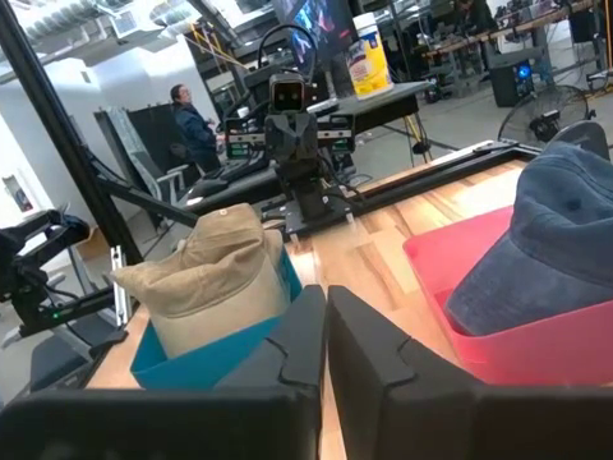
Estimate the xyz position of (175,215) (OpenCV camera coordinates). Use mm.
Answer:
(-246, -27, 766)

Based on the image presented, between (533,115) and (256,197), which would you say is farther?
(533,115)

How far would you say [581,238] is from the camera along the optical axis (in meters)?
0.289

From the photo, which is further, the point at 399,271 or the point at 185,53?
the point at 185,53

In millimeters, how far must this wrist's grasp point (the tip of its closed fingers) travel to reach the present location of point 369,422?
42

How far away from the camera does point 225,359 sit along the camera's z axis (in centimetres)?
41.5

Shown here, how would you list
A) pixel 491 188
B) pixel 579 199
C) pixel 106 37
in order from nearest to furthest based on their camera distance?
pixel 579 199 → pixel 491 188 → pixel 106 37

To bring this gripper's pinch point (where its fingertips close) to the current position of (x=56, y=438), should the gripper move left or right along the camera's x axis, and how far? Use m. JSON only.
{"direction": "left", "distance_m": 0.027}

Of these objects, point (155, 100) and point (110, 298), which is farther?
point (155, 100)

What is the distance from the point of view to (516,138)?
9.364ft

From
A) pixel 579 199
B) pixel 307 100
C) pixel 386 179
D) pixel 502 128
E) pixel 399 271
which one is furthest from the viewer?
pixel 502 128

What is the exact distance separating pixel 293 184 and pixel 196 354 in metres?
0.419

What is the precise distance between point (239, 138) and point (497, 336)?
17.10 inches

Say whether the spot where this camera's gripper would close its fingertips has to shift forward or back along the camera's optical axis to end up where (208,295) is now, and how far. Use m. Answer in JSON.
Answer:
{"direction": "forward", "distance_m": 0.327}

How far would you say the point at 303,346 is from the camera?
7.0cm

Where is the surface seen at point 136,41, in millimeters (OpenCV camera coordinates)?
(-2093, -2310, 4976)

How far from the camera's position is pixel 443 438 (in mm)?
45

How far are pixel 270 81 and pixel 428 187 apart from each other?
0.350m

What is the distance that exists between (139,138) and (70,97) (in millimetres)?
1051

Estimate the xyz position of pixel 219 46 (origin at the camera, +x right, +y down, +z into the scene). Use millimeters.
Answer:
(-1076, -2245, 5034)

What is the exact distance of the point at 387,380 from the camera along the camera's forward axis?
6.2 cm

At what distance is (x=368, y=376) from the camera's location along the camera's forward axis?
0.069 m

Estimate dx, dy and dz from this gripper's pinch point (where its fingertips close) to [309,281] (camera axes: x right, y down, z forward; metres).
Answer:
(-0.001, 0.054, 0.483)

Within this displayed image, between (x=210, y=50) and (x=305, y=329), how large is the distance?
18.163 ft

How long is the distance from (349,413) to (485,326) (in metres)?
0.267

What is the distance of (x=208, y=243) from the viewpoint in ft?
1.558

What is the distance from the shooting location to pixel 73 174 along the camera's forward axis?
71.6 centimetres
